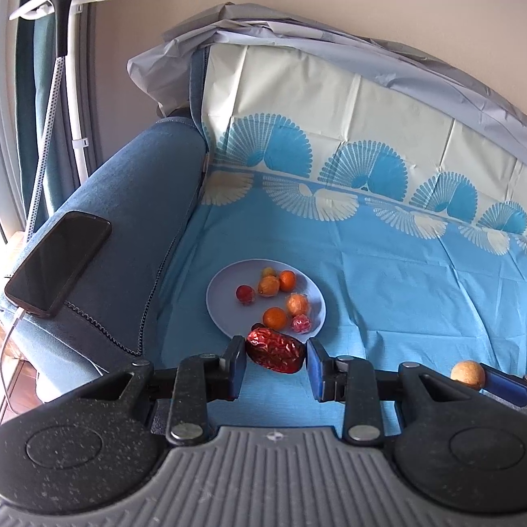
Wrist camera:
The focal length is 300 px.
Turn this photo 90° to the right: does the wrinkled red date located at (278, 352) end up above or below the black phone located at (41, 282)? -> below
For an observer way out past the black phone located at (41, 282) and the red fruit located at (244, 291), facing the camera, which would be the foreground object, the red fruit located at (244, 291) or the black phone located at (41, 282)? -> the red fruit
When the blue sofa armrest located at (145, 189) is pulled away from the black phone located at (41, 282), which side of the blue sofa armrest located at (145, 189) goes first, left or right? -> right
Would the blue sofa armrest located at (145, 189) sit on the right once the photo is rotated through 180 degrees? -> yes
